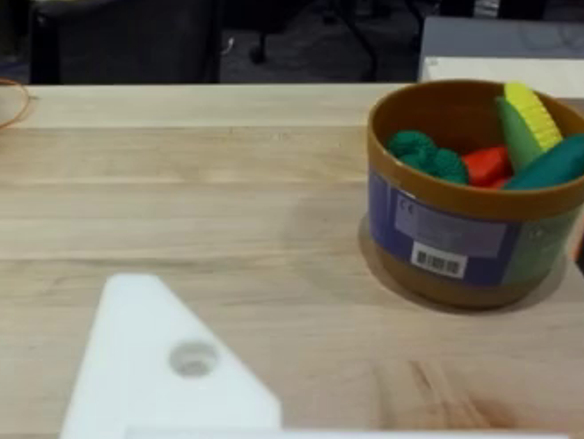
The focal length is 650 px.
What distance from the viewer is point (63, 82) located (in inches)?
37.09

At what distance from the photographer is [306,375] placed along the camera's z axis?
0.37 m

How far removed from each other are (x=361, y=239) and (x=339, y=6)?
8.431 ft

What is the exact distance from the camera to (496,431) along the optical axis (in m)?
0.35

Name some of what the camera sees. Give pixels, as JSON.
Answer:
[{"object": "bare white block", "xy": [160, 384]}]

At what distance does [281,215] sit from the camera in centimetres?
48.7

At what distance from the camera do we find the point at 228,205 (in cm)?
49.7

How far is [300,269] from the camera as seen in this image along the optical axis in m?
0.44

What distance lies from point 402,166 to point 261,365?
0.456ft

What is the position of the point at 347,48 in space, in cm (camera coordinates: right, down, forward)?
(24.1, -74.7, 282.0)

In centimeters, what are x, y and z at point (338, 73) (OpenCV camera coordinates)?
(18.8, -59.4, 262.7)

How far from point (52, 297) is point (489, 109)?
31.8cm

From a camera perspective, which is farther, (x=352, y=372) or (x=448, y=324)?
(x=448, y=324)

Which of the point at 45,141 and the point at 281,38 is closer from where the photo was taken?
the point at 45,141

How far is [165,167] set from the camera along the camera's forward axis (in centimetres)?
53.8

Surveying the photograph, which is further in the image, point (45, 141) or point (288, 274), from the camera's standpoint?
point (45, 141)

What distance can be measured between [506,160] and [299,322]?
0.17 meters

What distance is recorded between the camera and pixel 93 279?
0.43 meters
